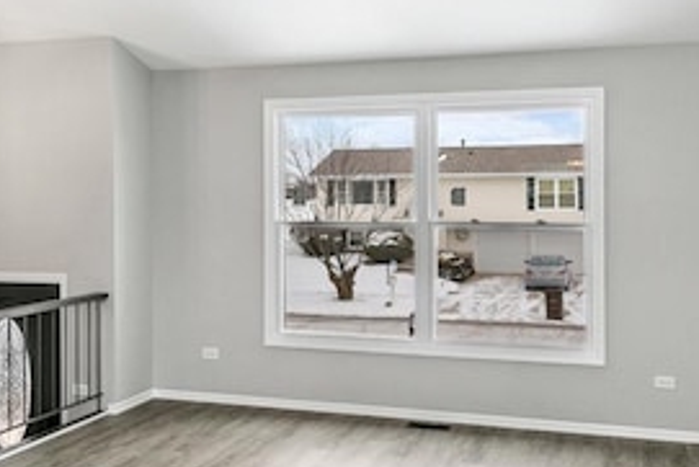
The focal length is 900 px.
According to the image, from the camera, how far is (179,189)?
23.5 feet

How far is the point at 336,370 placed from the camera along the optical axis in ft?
22.3

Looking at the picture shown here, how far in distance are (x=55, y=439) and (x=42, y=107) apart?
2520 mm

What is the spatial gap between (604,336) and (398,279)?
5.08 feet

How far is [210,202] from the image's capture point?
7091 millimetres

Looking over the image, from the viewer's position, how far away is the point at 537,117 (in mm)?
6462

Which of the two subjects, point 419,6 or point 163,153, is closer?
point 419,6

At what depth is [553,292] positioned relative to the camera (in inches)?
251

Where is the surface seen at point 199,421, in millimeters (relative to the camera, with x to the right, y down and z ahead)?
(-1086, 1368, 6415)

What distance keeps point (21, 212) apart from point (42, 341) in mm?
996

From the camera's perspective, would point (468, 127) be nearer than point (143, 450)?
No

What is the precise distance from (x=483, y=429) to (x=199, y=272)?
2.51 m

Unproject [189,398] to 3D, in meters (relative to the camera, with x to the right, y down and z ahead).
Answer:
(-1.28, 1.33, 7.10)

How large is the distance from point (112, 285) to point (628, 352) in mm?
3685

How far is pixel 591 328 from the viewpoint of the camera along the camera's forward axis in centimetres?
623

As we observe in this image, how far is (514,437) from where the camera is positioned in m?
6.09

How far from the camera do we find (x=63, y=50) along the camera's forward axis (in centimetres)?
676

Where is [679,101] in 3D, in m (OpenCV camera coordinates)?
(2.15, -0.84, 6.08)

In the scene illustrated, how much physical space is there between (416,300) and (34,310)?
107 inches

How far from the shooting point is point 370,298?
6.87 metres
